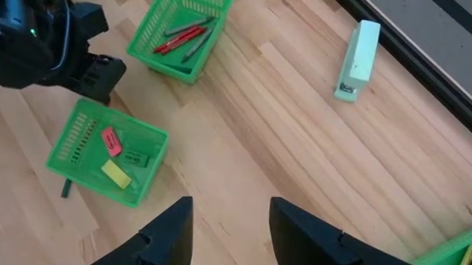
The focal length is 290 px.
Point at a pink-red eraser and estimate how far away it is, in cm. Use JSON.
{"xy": [112, 141], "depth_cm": 44.6}
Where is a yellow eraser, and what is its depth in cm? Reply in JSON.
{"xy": [116, 173], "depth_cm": 43.9}
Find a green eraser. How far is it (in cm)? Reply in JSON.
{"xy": [137, 160], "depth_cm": 44.5}
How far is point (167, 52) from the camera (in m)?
0.479
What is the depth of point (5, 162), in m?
0.471
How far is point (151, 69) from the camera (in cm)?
48.0
